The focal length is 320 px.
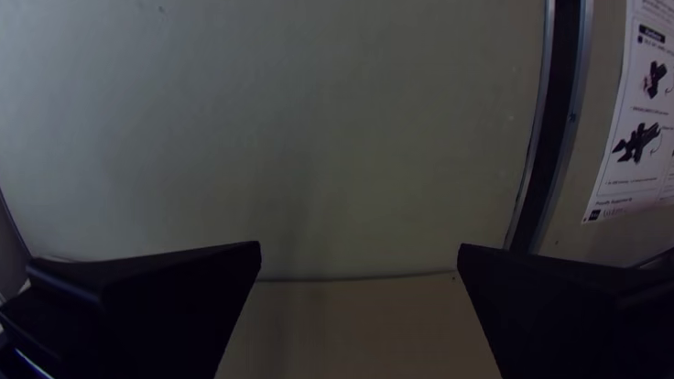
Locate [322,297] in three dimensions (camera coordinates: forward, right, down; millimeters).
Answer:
(610, -31, 219)

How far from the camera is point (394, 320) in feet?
1.806

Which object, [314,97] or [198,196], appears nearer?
[314,97]

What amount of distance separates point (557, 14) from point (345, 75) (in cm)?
39.9

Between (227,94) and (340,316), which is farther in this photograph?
(340,316)

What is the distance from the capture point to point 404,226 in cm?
60.7

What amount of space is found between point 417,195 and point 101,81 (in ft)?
2.152

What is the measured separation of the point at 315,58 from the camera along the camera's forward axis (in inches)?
17.86

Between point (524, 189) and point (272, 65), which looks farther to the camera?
point (524, 189)

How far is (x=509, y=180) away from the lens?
55.8cm

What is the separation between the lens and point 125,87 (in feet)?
1.530

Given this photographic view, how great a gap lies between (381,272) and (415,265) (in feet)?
0.247

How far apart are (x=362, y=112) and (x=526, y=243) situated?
49.4 cm

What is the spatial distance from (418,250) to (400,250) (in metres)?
0.038

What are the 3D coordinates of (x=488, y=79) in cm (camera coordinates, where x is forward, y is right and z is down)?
(46.2, 25.3, -18.4)

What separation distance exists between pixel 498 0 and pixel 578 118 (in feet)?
0.914

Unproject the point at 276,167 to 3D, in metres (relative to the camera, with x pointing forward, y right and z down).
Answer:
(0.546, -0.107, -0.037)

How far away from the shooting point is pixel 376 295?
61.0 centimetres

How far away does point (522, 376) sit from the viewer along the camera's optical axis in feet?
0.202

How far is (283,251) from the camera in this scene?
25.15 inches

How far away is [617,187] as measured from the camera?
54.5 centimetres
